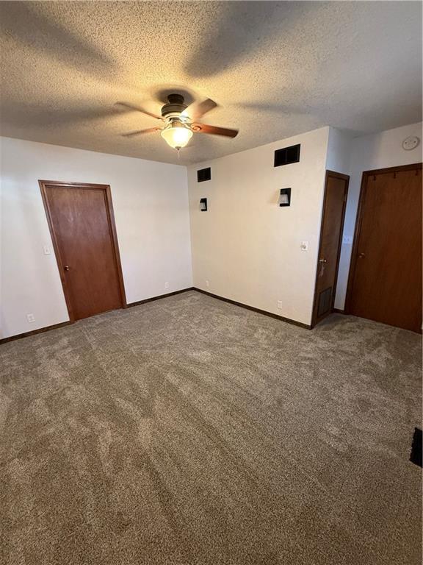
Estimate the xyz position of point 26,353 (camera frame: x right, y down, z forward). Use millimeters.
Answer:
(-2307, 882, 2777)

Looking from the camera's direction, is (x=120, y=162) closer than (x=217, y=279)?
Yes

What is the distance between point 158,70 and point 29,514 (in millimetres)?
2850

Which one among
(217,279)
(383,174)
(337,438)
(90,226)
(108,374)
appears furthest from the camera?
(217,279)

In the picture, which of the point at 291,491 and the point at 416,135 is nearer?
the point at 291,491

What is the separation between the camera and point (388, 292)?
3.14 meters

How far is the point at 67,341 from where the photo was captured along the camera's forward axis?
3020 millimetres

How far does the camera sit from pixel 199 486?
137 cm

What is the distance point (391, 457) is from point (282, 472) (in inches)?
30.0

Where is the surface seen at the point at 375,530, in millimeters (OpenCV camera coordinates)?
(851, 1285, 1157)

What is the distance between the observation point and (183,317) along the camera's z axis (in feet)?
12.0

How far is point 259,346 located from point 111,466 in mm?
1858

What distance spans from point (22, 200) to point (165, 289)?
258 centimetres

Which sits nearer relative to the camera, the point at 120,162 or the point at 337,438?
the point at 337,438

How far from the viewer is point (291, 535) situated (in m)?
1.15

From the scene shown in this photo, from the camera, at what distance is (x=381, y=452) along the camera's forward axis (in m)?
1.54

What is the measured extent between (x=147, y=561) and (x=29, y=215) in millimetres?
3610

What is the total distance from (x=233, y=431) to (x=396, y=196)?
3382 mm

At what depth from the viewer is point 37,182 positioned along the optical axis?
298 centimetres

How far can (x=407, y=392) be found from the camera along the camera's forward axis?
203 cm

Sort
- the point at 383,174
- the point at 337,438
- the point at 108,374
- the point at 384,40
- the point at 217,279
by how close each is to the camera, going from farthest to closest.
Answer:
the point at 217,279, the point at 383,174, the point at 108,374, the point at 337,438, the point at 384,40

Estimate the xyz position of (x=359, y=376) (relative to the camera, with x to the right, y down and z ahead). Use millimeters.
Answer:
(1481, 937, 2234)

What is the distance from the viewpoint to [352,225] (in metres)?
3.31
